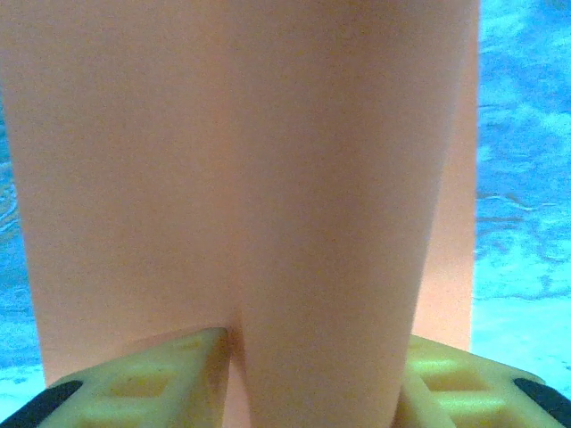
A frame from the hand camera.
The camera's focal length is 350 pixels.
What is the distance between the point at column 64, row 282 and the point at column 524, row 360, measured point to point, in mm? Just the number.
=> 164
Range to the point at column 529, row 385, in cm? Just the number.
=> 6.1
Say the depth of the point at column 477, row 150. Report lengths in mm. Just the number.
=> 101
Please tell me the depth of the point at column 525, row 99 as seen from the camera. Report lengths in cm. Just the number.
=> 10.0
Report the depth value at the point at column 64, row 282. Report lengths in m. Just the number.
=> 0.079
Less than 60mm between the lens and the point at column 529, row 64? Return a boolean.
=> False
